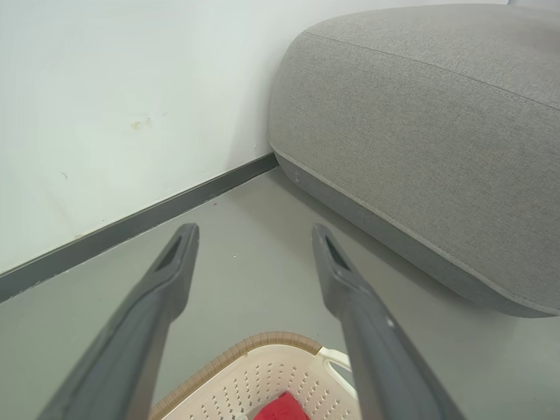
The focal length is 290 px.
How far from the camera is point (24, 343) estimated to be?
34.3cm

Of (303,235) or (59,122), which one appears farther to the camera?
(303,235)

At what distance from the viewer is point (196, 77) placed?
44.2 centimetres

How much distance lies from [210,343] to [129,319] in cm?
36.5

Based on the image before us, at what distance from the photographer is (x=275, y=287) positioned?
0.467 m

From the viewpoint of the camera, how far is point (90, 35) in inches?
12.33

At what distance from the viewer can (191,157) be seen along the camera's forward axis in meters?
0.512

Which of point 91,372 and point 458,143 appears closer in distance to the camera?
point 91,372

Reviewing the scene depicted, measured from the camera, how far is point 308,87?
45.9 cm

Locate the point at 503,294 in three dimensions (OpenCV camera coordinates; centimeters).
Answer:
(28.8, 11.0, 37.8)

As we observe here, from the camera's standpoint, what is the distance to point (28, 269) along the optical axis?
0.383 meters

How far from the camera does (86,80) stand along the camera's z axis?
331 millimetres

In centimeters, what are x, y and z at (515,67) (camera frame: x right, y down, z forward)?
(26.3, -16.0, 33.4)

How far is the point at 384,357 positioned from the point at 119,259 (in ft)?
1.641

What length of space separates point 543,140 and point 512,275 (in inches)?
6.41

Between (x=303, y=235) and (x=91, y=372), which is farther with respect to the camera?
(x=303, y=235)

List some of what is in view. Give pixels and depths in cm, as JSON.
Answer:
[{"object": "dark baseboard", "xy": [53, 259], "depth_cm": 40.6}]

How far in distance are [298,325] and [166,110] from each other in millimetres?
390
